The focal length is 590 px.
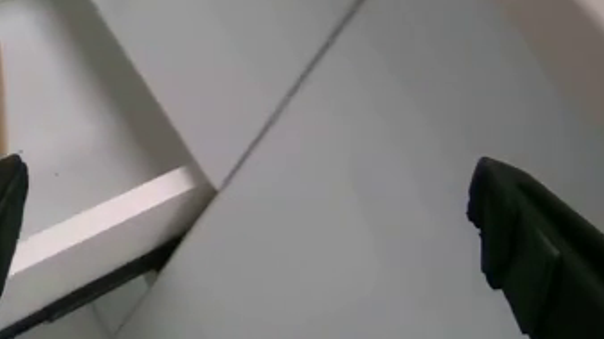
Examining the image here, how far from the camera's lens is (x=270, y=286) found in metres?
0.356

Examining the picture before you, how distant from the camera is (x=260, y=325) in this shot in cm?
38.8

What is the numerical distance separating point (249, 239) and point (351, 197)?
0.106 m

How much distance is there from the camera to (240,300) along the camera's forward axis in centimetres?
39.6

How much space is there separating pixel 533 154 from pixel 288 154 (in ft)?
0.412

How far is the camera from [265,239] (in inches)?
13.37

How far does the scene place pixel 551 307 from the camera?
0.326 ft

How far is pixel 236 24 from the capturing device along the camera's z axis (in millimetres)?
284

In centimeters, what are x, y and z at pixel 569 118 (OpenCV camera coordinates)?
(7.5, -1.4, 18.1)

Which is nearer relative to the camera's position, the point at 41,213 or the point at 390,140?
the point at 390,140

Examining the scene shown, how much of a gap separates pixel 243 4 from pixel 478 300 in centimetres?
16.5

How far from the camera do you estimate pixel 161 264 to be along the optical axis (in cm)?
52.2

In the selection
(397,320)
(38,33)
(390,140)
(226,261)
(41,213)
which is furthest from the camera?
(38,33)

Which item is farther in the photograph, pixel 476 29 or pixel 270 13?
pixel 270 13

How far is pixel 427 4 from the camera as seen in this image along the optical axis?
20.2cm

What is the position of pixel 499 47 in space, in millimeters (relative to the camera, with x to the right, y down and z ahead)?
(58, -37, 188)

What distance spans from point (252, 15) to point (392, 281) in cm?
13.8

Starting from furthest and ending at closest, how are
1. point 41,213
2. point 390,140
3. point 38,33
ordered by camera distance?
point 38,33 > point 41,213 > point 390,140

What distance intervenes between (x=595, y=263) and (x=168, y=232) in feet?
1.359

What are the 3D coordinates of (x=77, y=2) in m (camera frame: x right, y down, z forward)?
(-0.238, -0.177, 0.588)

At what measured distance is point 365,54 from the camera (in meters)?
0.231

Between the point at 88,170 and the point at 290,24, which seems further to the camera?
the point at 88,170

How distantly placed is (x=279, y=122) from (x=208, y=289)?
0.629ft
